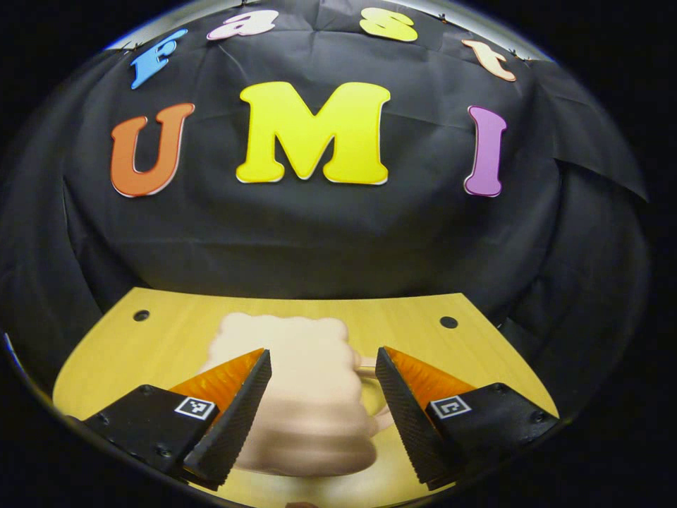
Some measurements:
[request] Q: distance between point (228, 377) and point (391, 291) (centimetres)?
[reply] 54.7
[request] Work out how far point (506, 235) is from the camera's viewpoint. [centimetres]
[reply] 56.4
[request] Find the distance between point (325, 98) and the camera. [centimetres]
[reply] 37.6
